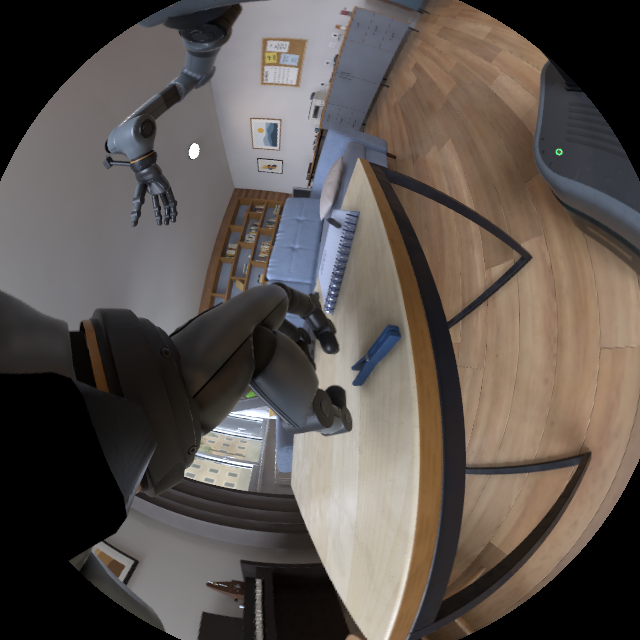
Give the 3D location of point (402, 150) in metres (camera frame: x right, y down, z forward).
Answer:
(0.696, -1.431, 1.271)

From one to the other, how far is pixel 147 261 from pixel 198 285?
1965mm

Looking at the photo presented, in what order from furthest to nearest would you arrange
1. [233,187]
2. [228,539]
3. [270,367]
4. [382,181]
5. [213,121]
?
[233,187], [213,121], [228,539], [382,181], [270,367]

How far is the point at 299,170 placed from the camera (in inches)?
156.70

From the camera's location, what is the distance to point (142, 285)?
210.2 centimetres

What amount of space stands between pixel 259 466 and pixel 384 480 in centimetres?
258.9

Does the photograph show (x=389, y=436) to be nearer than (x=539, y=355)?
Yes

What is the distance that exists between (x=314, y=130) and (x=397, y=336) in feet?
14.528

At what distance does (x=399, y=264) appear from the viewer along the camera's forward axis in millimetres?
151

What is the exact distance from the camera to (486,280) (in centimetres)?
59.6

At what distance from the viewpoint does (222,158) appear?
129.55 inches

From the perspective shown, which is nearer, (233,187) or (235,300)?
(235,300)

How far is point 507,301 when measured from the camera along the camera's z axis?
496 mm

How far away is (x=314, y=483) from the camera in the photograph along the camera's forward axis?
0.878ft

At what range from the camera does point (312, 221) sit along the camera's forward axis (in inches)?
76.92

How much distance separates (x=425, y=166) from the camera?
977 millimetres

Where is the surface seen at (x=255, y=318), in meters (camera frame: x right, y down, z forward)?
(-0.028, -0.001, 0.089)

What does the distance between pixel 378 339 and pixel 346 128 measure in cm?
196.2

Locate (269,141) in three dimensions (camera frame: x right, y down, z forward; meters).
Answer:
(-1.019, -3.601, 3.078)

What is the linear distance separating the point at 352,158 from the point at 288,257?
41.77 inches

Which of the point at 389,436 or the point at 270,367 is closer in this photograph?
the point at 270,367

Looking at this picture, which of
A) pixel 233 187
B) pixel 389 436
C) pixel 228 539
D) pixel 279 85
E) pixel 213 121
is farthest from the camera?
pixel 233 187

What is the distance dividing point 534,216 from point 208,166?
182.14 inches
